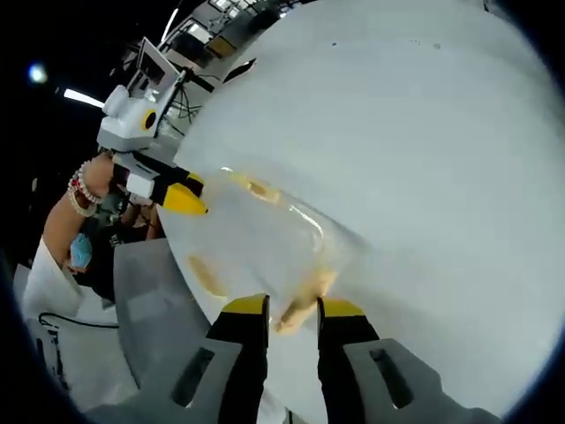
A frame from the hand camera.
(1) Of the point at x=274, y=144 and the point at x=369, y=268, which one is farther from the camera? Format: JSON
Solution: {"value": "point at x=274, y=144"}
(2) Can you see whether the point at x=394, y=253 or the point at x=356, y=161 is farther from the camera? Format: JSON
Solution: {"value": "point at x=356, y=161"}
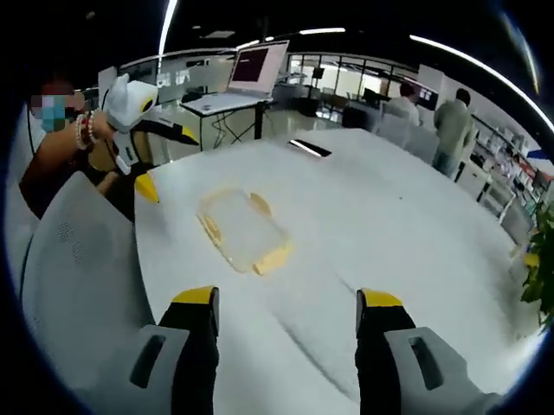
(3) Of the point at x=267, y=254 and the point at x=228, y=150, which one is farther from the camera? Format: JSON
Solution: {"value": "point at x=228, y=150"}
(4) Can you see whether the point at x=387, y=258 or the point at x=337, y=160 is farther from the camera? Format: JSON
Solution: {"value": "point at x=337, y=160"}
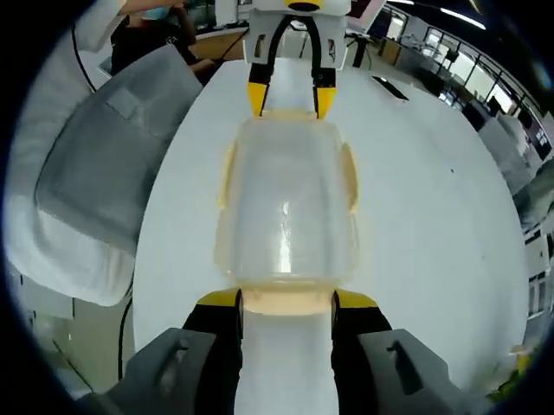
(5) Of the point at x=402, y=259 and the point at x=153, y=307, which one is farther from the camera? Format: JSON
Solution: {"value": "point at x=402, y=259"}
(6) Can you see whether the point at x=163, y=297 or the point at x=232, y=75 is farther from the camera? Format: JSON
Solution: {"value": "point at x=232, y=75"}
